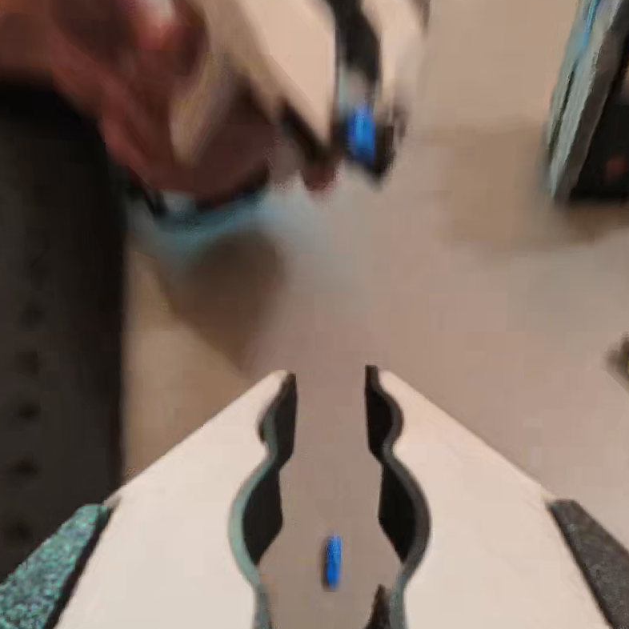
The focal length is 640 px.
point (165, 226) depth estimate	302mm
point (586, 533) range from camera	83mm
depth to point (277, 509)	105mm
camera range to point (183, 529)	86mm
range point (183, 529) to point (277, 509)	23mm
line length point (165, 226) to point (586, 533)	251mm
